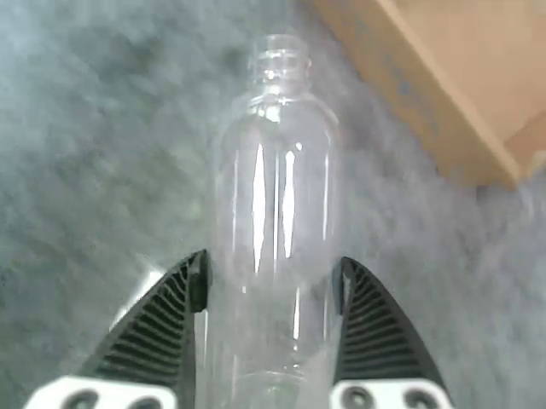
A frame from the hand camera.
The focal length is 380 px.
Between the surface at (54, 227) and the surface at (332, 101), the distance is 6.7 inches.
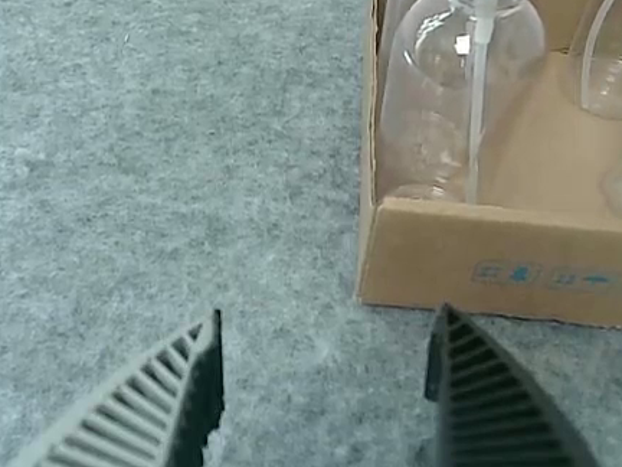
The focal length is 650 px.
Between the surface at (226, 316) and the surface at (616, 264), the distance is 5.0 inches.
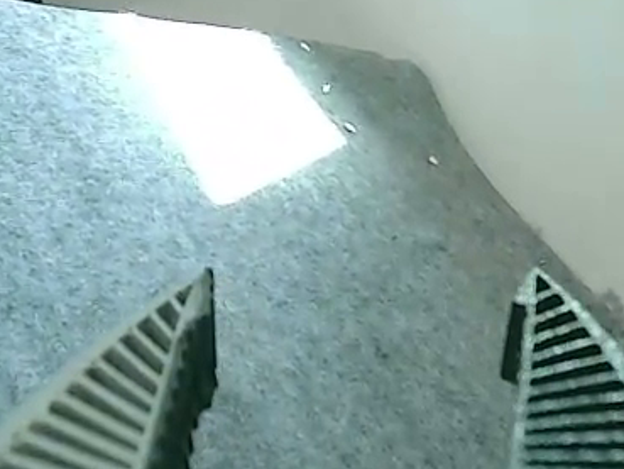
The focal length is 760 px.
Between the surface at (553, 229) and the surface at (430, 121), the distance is 5.4 inches.
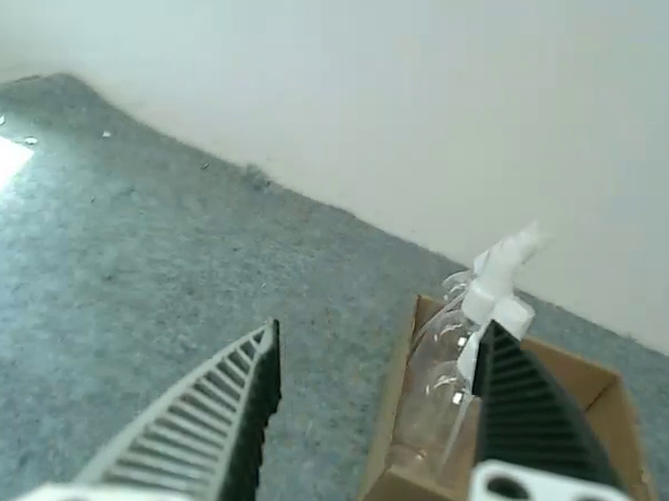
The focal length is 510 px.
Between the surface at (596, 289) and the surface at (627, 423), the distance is 7.5 inches.
